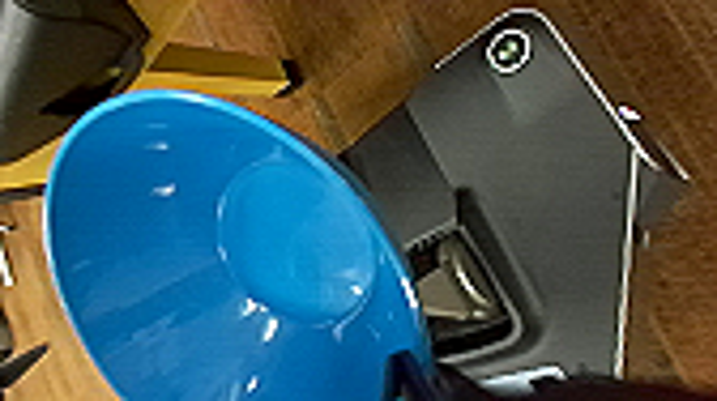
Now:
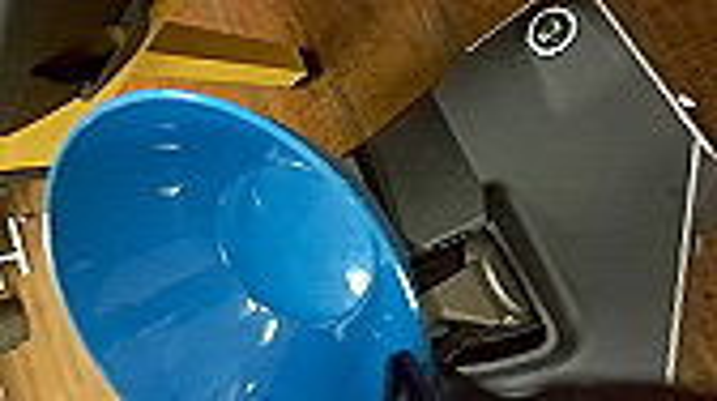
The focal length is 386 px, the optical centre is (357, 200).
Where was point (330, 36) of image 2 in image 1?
[311, 48]
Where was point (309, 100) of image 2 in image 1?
[292, 108]
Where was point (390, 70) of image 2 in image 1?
[369, 80]
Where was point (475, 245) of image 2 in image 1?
[447, 245]
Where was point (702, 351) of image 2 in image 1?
[658, 336]
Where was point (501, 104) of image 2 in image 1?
[468, 117]
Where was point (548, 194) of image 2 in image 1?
[511, 198]
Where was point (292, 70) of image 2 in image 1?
[276, 81]
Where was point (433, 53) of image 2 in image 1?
[408, 64]
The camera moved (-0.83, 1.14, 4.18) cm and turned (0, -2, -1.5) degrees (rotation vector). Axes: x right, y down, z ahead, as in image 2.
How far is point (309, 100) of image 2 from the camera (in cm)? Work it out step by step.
Match in image 1: (292, 108)
Lens distortion: small
With the camera's turn undone = (292, 108) rotated by (0, 2, 1.5) degrees = (308, 107)
Shift in y = 107 - 100 = 7 px, too small to triangulate
Depth by eye ~ 110.0 cm
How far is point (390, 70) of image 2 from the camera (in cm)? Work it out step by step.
Match in image 1: (369, 80)
Lens distortion: small
With the camera's turn undone = (369, 80) rotated by (0, 2, 1.5) degrees = (386, 80)
Shift in y = 80 - 70 = 10 px
Pixels from centre = 80 - 200 = -120 px
Depth = (focal length * move down - pixels from centre * move ahead) / shift = (386 * 1.14 - (-120) * 4.18) / 10 = (440.04 - (-501.6)) / 10 = 941.64 / 10 = 94.2 cm
